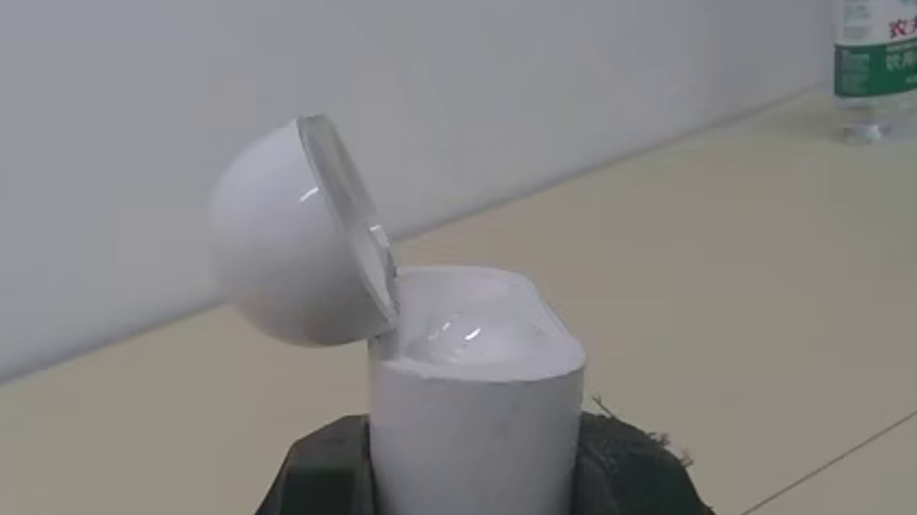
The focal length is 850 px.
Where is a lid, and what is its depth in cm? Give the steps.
Location: (299, 245)
Endpoints: (255, 141), (336, 343)
Size in pixels = sqrt((336 - 255)^2 + (343 - 141)^2) = 218 px
Physical size ≈ 2.0 cm
Distance = focal length * physical size / size in pixels = 850 * 2.0 / 218 = 7.8 cm
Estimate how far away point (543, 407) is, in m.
0.076
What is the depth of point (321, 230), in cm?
7.3
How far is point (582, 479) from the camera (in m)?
0.081
